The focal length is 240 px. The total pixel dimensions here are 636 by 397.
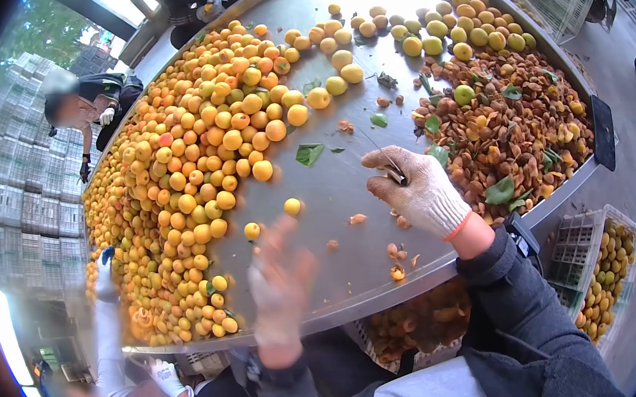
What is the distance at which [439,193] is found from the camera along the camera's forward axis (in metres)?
0.229

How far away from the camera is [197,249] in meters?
0.524

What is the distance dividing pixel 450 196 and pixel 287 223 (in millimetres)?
197

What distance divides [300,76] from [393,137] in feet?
0.920

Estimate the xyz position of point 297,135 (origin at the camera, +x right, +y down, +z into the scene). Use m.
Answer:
(-0.046, -0.136, 0.504)

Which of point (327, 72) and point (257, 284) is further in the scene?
point (327, 72)

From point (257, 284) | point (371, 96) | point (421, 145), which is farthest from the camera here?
point (371, 96)

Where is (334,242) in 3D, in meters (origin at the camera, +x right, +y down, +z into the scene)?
(0.030, 0.080, 0.428)

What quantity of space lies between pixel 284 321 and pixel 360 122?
1.237ft

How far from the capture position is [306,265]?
0.856 ft

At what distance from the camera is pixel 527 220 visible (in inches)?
9.98

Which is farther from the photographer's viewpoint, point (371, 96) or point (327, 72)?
point (327, 72)

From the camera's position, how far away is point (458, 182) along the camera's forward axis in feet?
1.186

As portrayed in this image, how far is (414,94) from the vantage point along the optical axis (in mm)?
425

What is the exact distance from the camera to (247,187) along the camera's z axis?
1.743ft

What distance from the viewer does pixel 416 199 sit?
0.779 ft

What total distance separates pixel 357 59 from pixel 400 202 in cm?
40.1

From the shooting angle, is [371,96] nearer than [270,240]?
No

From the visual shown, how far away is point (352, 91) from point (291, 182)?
0.239 meters

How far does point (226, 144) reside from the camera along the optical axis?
0.498m

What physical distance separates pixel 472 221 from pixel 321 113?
0.385 meters

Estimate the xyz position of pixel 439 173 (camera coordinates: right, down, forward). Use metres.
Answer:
(0.135, -0.028, 0.242)

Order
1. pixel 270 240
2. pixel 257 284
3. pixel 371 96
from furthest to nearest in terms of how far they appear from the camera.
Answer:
pixel 371 96, pixel 270 240, pixel 257 284
